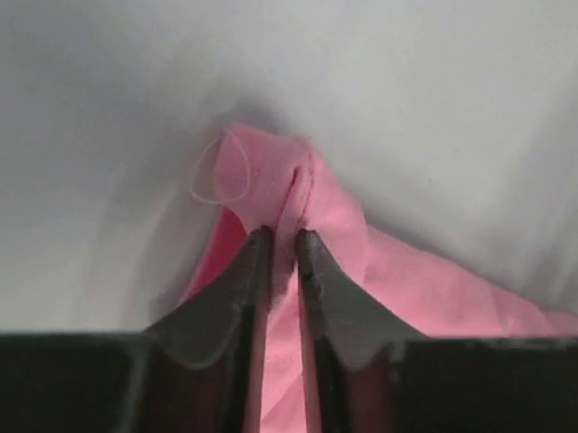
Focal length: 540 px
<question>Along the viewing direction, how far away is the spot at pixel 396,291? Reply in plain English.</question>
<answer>The depth at the spot at pixel 396,291 is 20.1 centimetres.</answer>
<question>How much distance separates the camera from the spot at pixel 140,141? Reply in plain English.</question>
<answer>Along the camera's viewing axis, the spot at pixel 140,141 is 15.0 centimetres out.</answer>
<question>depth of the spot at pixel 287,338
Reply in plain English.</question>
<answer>The picture puts the spot at pixel 287,338 at a depth of 17.5 centimetres.</answer>
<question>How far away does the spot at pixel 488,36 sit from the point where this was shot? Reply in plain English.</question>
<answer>The spot at pixel 488,36 lies at roughly 22.1 centimetres from the camera.</answer>
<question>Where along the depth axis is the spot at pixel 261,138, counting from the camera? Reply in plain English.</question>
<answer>The camera sees the spot at pixel 261,138 at a depth of 15.6 centimetres.</answer>
